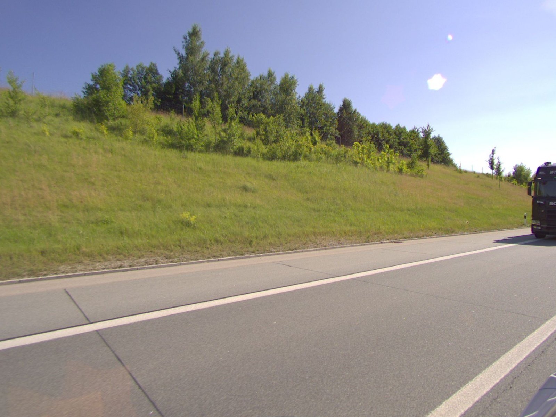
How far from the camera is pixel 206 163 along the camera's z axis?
1980cm

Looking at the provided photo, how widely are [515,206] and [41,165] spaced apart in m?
43.8

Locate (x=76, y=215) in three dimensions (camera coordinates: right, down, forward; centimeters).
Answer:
(-631, 21, 1093)

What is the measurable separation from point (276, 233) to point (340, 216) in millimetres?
5207

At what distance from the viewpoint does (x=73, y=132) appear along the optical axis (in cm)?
1748

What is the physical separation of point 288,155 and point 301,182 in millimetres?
5524

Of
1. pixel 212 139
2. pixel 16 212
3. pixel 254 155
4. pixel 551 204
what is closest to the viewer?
pixel 16 212

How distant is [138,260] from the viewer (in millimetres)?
9144

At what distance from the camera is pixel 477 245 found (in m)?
13.2

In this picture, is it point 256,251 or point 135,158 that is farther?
point 135,158

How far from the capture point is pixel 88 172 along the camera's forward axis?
1412 cm

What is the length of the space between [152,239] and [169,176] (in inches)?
243

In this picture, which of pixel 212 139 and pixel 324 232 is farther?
pixel 212 139

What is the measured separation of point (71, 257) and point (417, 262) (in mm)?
8914

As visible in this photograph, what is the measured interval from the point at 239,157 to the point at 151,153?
20.5 feet

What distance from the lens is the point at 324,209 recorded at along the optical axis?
18363 millimetres

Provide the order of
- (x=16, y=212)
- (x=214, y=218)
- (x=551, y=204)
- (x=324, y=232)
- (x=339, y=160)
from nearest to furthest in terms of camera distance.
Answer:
(x=16, y=212)
(x=214, y=218)
(x=324, y=232)
(x=551, y=204)
(x=339, y=160)

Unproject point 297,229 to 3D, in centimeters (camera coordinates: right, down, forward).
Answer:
(82, 83, 1447)

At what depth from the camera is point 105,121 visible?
2055 centimetres

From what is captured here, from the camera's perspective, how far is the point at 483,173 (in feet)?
211

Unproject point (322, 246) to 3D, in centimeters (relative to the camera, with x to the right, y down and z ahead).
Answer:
(165, 138, 1283)

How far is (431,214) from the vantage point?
23756mm

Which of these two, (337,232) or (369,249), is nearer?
(369,249)
